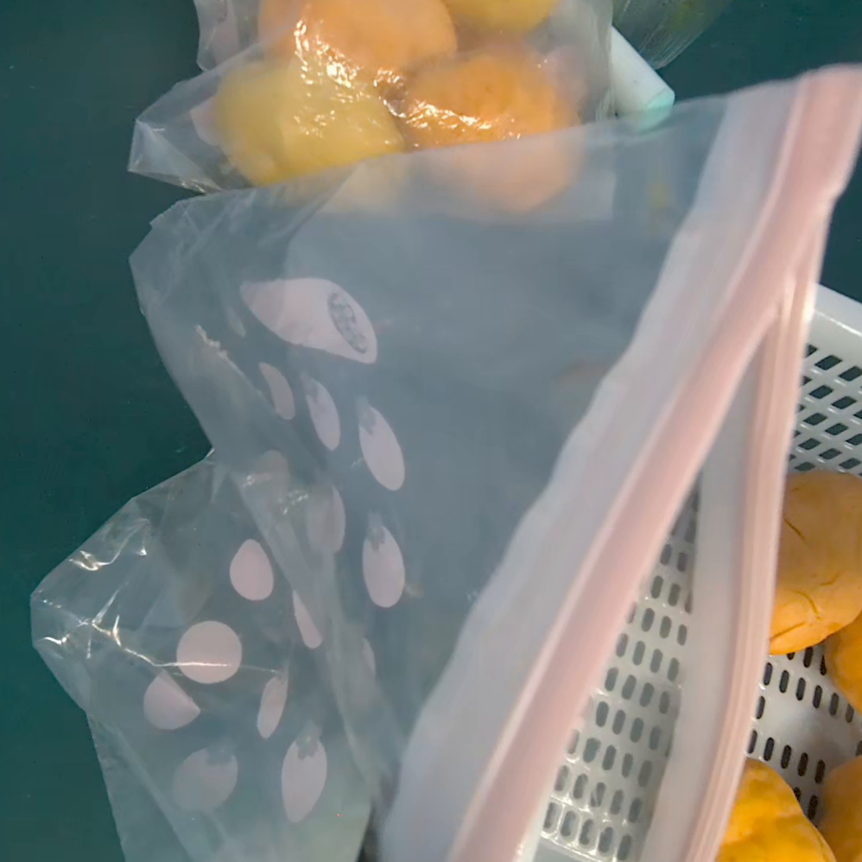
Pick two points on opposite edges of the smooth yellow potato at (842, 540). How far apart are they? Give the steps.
Real span ≈ 6.2 cm
Edge pixels: (834, 630), (849, 475)
Span in pixels = √((849 − 834)² + (630 − 475)²) = 156 px
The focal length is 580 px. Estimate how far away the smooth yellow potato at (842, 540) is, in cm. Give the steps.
Distance = focal length × real span / span in pixels = 580 × 6.2 / 156 = 23.1 cm
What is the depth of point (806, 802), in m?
0.27
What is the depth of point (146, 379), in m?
0.27
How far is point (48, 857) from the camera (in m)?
0.23
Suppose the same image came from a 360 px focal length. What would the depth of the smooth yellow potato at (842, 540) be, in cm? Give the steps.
Distance = focal length × real span / span in pixels = 360 × 6.2 / 156 = 14.3 cm
